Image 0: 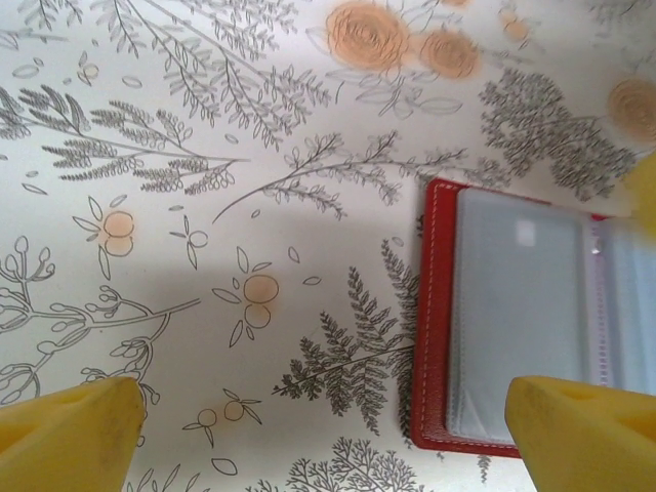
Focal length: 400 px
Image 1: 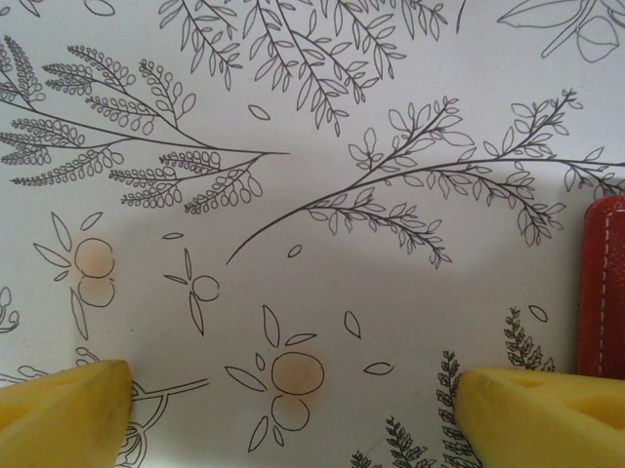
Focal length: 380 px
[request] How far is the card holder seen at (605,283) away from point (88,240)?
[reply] Around 12.0 cm.
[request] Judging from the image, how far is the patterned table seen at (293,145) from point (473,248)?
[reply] My estimate is 4.8 cm.
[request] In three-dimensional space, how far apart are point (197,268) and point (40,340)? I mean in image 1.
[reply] Just about 4.6 cm.
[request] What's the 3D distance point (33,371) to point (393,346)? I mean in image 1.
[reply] Roughly 9.2 cm.
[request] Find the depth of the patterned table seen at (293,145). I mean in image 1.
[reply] About 9.0 cm from the camera.
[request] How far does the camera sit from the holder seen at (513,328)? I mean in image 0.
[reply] Looks like 15.2 cm.
